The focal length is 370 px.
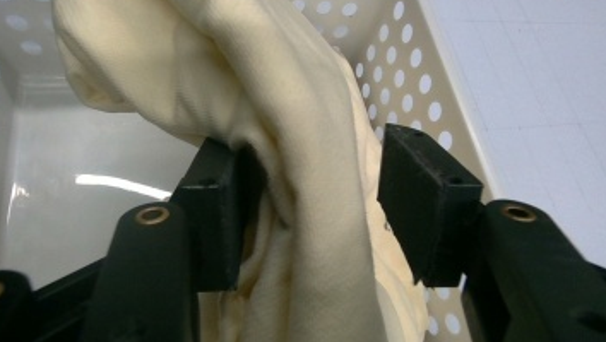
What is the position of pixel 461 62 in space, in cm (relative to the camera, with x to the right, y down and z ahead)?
(12.1, -8.3, 28.8)

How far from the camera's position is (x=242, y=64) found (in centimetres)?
8.5

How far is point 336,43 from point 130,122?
0.414 ft

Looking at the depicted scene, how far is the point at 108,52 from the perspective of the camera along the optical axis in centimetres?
9.5

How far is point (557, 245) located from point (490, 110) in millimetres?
232

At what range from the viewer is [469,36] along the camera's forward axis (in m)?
0.302

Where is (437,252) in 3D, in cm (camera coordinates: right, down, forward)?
(3.1, 1.9, 8.5)

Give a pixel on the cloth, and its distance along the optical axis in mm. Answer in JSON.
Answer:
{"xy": [310, 187], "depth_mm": 83}

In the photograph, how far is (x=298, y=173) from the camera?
8.4cm

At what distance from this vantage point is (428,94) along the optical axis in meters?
0.171

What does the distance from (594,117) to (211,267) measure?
34.1 cm

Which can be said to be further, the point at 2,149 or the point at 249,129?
the point at 2,149

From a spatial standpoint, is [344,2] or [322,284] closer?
[322,284]

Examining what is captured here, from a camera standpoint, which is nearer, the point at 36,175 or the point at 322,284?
the point at 322,284

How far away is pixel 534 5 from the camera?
0.343 m

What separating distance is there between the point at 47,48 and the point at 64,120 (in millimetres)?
36

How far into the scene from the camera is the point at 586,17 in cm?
35.5

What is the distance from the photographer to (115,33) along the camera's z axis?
0.312 ft
